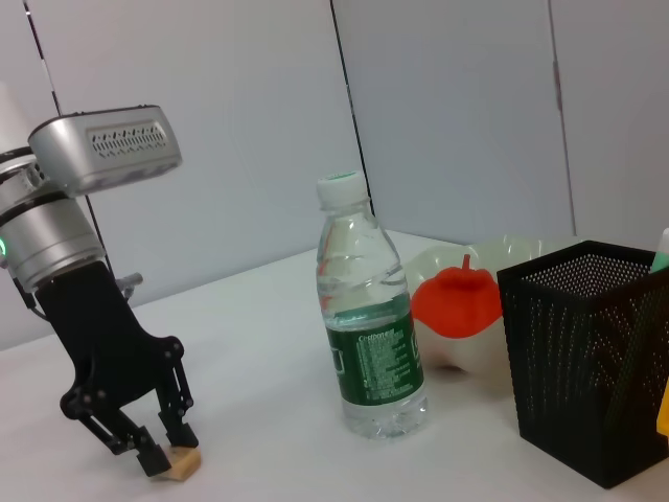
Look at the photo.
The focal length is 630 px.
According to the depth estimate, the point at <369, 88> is 91.4 cm from the camera.
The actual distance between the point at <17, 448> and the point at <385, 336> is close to 34.0 cm.
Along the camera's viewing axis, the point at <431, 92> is 79.7 cm out.
